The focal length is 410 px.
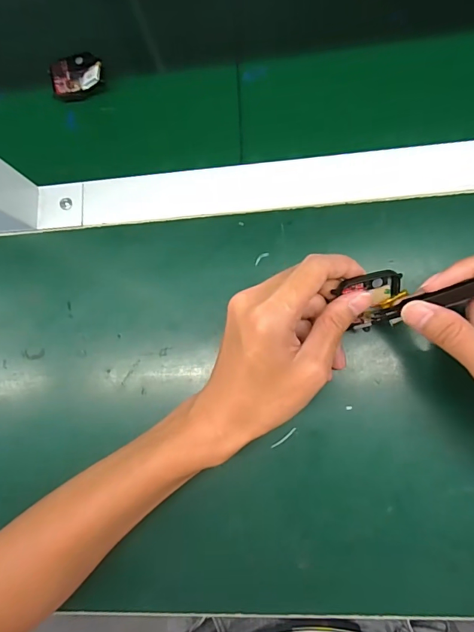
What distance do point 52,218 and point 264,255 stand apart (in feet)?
0.602

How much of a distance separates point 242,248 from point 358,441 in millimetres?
170

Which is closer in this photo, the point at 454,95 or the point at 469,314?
the point at 469,314

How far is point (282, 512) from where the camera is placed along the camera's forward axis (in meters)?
0.299

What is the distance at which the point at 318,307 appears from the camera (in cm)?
28.2

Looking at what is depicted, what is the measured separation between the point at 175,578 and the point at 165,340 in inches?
6.84

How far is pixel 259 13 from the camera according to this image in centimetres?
103.7

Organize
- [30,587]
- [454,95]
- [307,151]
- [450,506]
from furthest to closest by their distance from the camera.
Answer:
[307,151] → [454,95] → [450,506] → [30,587]

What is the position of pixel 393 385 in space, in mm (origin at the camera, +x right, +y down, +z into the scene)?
(115, 51, 298)

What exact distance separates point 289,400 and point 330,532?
0.380ft

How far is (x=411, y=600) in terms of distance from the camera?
11.19 inches

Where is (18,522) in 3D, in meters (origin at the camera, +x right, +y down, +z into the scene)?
(-0.146, 0.139, 0.273)

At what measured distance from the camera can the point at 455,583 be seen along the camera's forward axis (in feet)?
0.921

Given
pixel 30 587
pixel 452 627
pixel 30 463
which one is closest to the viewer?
pixel 30 587

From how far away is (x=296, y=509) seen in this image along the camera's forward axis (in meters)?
0.298

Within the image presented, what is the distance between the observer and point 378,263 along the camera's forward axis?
311 mm

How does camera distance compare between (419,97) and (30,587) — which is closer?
(30,587)

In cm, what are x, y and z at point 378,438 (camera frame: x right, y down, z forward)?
(10.2, 8.8, 29.4)

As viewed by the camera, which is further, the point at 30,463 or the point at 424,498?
the point at 30,463

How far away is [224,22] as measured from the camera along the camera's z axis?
1.066m

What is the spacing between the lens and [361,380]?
11.90 inches

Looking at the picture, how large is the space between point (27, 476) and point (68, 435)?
45mm

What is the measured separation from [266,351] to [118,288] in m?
0.156
